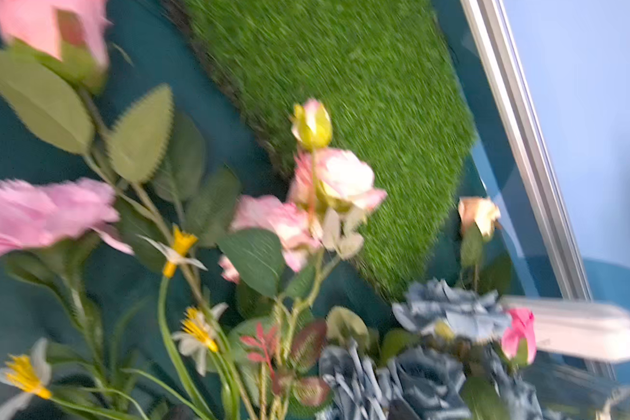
### Using clock directions with 12 straight ahead, is the frilly pale pink carnation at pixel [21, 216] nearer 3 o'clock or 9 o'clock for someone in front of the camera facing it?
A: 9 o'clock
B: 3 o'clock
B

### Counting pixel columns from the left edge, does the frilly pale pink carnation come before the middle column?
A: yes
B: no
A

